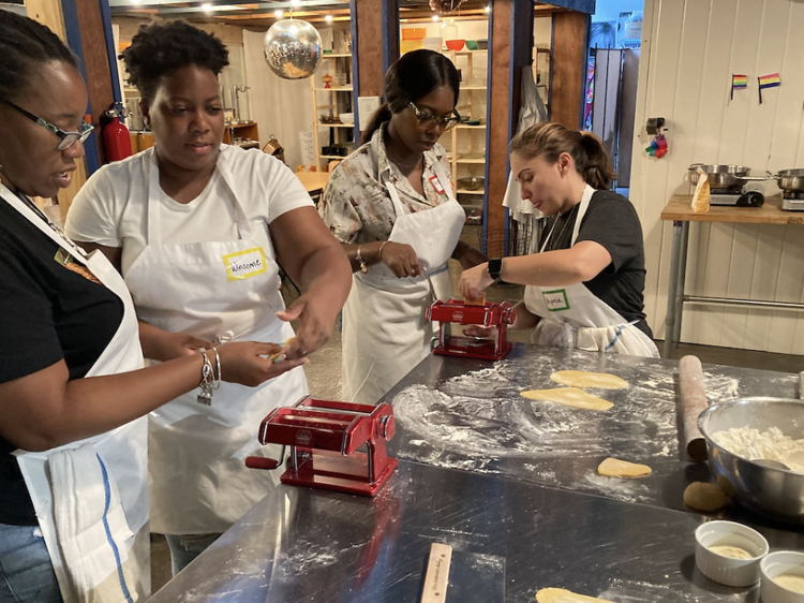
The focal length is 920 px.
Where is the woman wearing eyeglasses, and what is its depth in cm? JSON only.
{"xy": [399, 224], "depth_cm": 220.0}
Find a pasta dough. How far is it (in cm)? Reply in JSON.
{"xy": [568, 398], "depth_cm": 183.8}
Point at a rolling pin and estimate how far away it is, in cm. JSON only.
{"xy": [693, 405], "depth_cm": 173.2}
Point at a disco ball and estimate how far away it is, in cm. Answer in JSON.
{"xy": [293, 48], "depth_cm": 430.0}
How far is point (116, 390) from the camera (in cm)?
142.3
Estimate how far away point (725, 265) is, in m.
3.70
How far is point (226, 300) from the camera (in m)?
1.73
